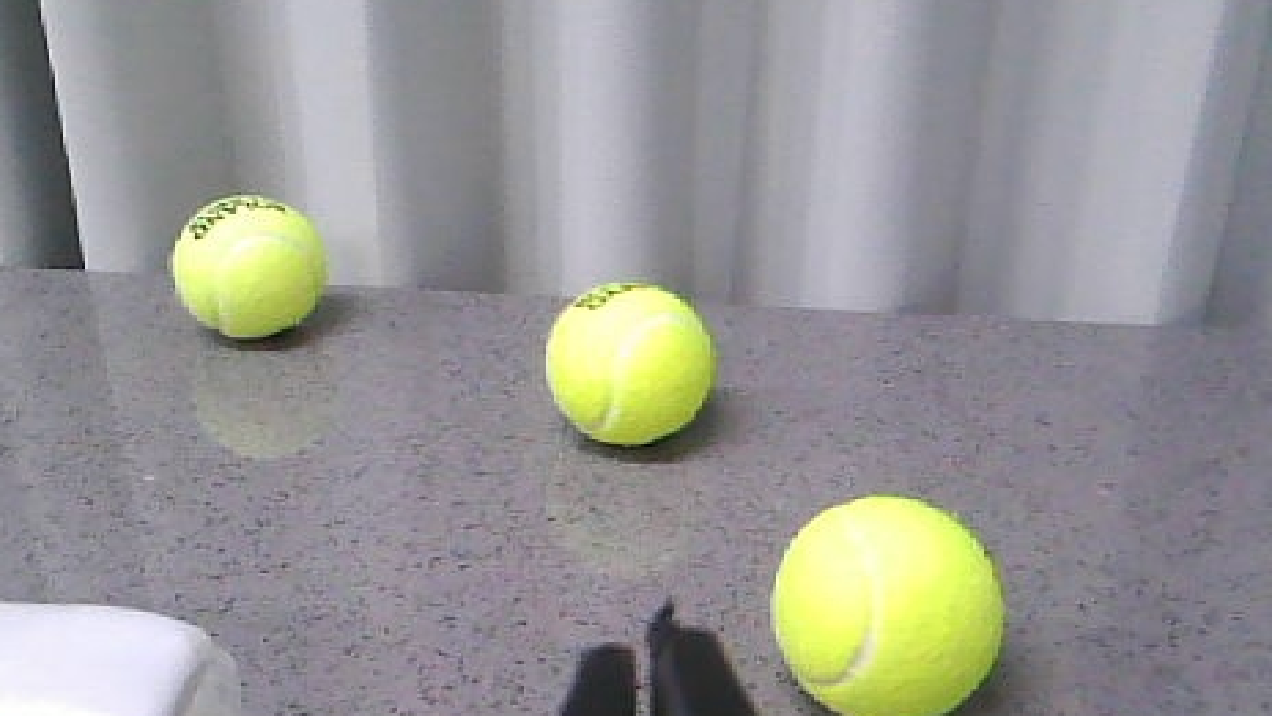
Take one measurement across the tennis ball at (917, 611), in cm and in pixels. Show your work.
Physical size ≈ 6.5 cm
Endpoints: (774, 611), (1001, 611)
Apparent size = 1001 - 774 = 227 px
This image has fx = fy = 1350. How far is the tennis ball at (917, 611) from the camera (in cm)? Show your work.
Depth = focal length × physical size / apparent size = 1350 × 6.5 / 227 = 38.7 cm
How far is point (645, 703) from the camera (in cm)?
28.6
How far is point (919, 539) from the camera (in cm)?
38.4
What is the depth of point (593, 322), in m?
0.53
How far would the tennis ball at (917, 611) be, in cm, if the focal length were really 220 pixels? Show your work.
Depth = focal length × physical size / apparent size = 220 × 6.5 / 227 = 6.3 cm
